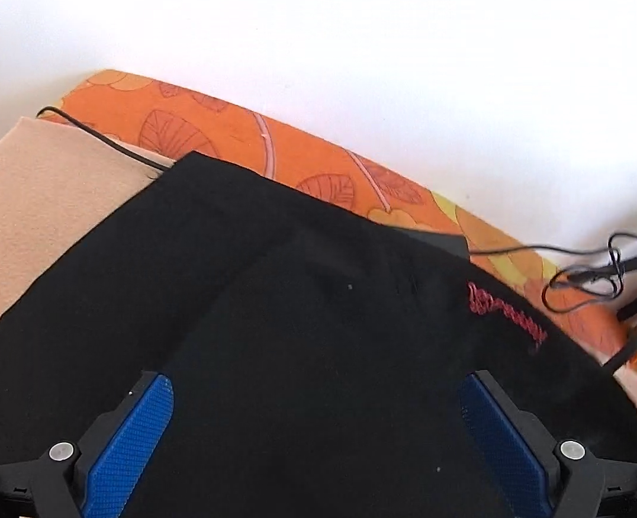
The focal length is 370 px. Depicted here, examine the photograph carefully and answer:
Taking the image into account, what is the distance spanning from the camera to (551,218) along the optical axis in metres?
0.287

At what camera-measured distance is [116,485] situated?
0.067 meters

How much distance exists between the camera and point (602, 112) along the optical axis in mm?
204

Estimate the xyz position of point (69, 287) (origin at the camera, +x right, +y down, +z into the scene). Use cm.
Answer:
(-12.5, 1.3, 15.1)

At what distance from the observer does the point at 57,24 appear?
0.241m

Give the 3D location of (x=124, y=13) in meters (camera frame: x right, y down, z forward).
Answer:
(-0.172, -0.220, 0.235)

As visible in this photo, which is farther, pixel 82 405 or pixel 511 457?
pixel 82 405

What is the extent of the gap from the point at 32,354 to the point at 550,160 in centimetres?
37.2

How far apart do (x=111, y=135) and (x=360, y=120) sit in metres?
0.190

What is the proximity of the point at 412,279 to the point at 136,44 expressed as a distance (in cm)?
30.6

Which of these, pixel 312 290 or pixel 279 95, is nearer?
pixel 312 290

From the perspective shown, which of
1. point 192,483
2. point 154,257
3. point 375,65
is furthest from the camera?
point 375,65

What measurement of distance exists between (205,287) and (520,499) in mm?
163

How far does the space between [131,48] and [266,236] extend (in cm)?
23.5

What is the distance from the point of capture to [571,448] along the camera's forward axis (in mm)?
62

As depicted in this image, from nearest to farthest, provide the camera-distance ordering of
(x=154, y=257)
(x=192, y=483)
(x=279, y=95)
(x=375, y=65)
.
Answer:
(x=192, y=483) → (x=154, y=257) → (x=375, y=65) → (x=279, y=95)

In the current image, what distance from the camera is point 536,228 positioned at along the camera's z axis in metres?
0.299

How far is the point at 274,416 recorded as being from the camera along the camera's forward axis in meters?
0.153

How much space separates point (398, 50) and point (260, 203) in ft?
0.492

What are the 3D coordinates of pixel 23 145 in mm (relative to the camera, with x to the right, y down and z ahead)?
(-204, -81, 182)

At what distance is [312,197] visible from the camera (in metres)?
0.236

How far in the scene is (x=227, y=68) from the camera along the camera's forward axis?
0.265 meters

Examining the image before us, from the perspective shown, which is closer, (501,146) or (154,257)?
(154,257)
